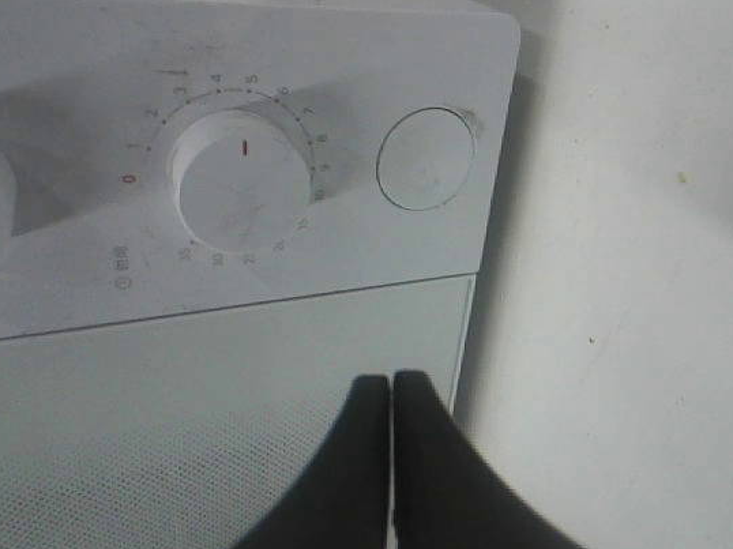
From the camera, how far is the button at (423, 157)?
218 mm
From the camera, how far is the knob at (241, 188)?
184 mm
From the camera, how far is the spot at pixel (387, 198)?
221 mm
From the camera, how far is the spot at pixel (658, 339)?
191 mm
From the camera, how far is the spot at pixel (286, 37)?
184 mm
